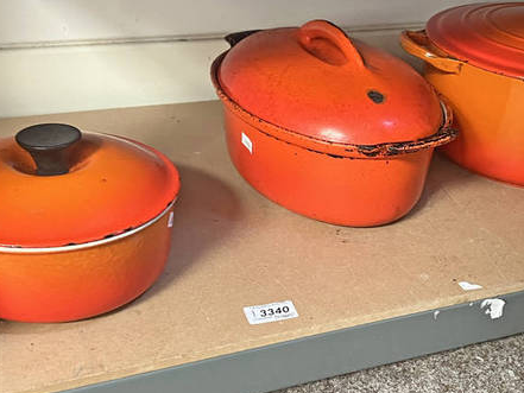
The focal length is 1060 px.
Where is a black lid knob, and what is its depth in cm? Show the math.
Position in the image: (49, 146)
Opposite edges: (17, 133), (69, 154)
Size in the image = sqrt((69 - 17)^2 + (154 - 133)^2) = 56 px
Physical size: about 4.7 cm
Depth = focal length * physical size / size in the image = 1060 * 4.7 / 56 = 89.0 cm
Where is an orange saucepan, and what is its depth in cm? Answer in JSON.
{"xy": [31, 233], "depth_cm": 83.5}
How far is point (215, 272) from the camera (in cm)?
99.2
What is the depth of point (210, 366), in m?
0.911
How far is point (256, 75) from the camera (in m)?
1.045
